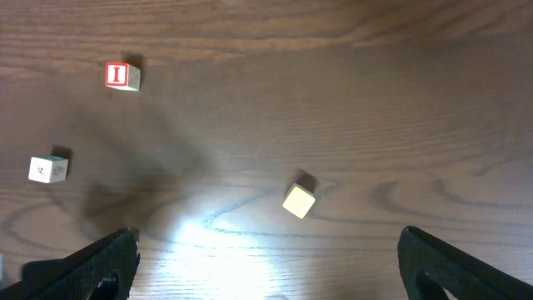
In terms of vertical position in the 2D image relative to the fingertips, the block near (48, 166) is further up.
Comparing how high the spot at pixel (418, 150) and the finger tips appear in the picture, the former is higher.
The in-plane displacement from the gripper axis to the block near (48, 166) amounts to 28.8 cm left and 9.8 cm down.
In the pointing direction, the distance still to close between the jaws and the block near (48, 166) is 24.1 cm.
